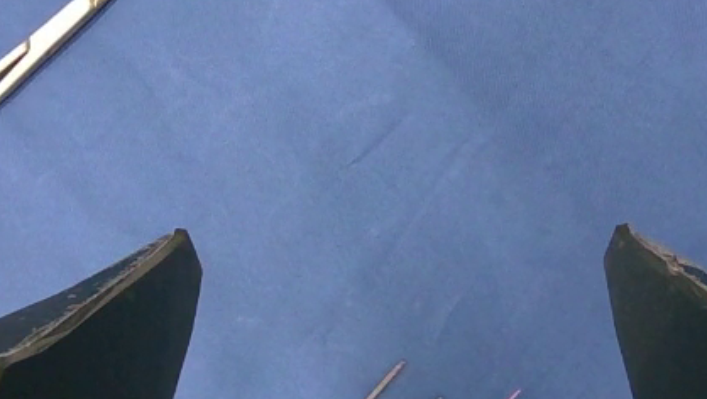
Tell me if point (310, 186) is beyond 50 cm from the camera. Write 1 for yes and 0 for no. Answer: 0
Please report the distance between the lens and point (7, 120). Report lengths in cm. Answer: About 23.0 cm
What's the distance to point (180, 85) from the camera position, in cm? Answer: About 22.5 cm
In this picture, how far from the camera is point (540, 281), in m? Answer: About 0.209 m
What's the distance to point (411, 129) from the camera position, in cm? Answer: About 21.6 cm
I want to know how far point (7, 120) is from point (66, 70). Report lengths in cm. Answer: About 2.4 cm
